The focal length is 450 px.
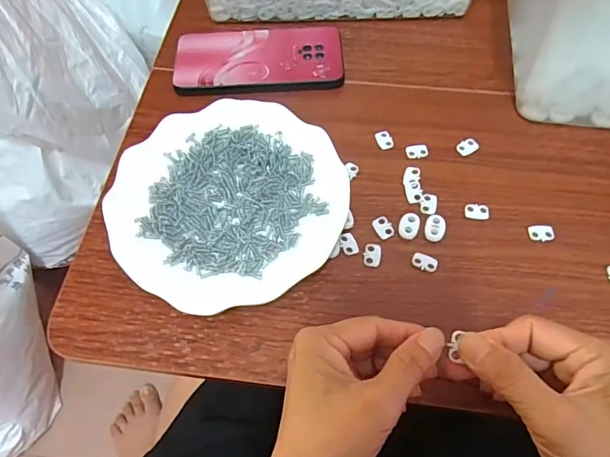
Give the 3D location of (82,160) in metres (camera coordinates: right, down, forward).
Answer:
(-0.342, -0.105, 0.693)

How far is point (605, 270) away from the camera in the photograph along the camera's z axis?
33.9 cm

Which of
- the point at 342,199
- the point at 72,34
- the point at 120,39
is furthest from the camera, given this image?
the point at 120,39

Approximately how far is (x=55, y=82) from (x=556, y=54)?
23.89 inches

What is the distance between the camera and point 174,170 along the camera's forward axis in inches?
15.01

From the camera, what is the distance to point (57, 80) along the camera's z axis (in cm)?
61.2

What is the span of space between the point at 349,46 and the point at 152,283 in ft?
1.012

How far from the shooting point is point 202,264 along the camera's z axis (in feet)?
1.112

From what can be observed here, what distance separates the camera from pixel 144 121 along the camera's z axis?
427 mm

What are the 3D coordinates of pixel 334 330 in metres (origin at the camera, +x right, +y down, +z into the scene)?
(0.017, 0.059, 0.262)

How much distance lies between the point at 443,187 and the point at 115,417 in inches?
26.65

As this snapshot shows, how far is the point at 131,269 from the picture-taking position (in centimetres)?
32.6

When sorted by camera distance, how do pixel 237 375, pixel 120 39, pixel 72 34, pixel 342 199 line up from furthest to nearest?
1. pixel 120 39
2. pixel 72 34
3. pixel 342 199
4. pixel 237 375

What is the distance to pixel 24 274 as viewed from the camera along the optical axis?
2.329ft

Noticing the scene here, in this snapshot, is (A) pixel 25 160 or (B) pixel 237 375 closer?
(B) pixel 237 375

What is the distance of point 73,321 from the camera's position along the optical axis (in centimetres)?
33.0

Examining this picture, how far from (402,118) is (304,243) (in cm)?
16.0

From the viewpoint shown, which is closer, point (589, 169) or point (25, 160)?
point (589, 169)

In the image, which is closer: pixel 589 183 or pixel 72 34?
pixel 589 183

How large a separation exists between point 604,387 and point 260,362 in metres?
0.203

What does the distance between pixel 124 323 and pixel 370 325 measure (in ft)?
0.600

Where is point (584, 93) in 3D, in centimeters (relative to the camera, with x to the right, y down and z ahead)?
(25.4, -12.3, 41.0)

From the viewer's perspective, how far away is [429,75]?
0.441 meters
